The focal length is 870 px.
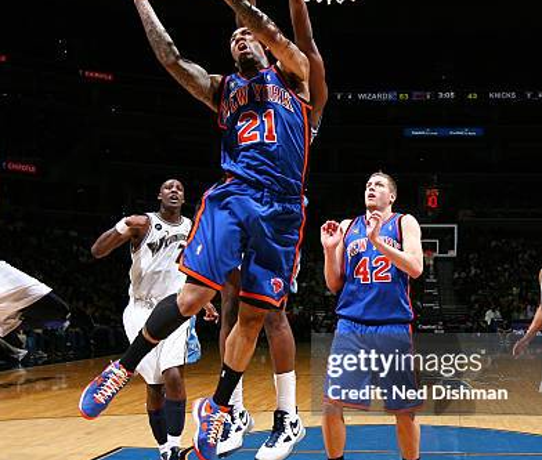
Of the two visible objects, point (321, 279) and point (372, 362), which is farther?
point (321, 279)

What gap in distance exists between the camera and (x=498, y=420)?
33.6 feet

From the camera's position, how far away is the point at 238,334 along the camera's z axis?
13.9 ft

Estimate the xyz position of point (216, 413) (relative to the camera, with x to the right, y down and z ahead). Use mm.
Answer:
(-265, 892, 4196)

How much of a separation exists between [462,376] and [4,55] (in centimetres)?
1840

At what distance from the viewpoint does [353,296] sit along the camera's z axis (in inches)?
217

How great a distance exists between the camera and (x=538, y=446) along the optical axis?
27.0ft

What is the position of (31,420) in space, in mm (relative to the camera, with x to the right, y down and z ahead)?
(-2660, 2116, 9507)

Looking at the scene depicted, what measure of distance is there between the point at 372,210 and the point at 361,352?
87 centimetres

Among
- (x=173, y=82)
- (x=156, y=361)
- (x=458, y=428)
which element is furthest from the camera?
(x=173, y=82)

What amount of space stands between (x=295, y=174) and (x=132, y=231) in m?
2.19

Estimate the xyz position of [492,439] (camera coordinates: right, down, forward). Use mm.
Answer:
(2190, 2077, 8645)

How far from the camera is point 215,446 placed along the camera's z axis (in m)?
4.13

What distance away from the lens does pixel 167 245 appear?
6337mm

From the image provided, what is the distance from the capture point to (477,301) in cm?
2604

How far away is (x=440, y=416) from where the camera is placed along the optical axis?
34.8ft

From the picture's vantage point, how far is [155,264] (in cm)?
634

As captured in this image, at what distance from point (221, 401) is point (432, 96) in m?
29.1

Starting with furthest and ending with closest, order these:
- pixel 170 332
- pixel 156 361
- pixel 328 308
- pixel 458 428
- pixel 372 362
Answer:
pixel 328 308, pixel 458 428, pixel 156 361, pixel 372 362, pixel 170 332

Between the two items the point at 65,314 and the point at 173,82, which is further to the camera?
the point at 173,82

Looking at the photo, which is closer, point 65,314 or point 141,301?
point 65,314

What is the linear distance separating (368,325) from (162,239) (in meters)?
1.74

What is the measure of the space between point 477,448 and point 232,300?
4.39 meters
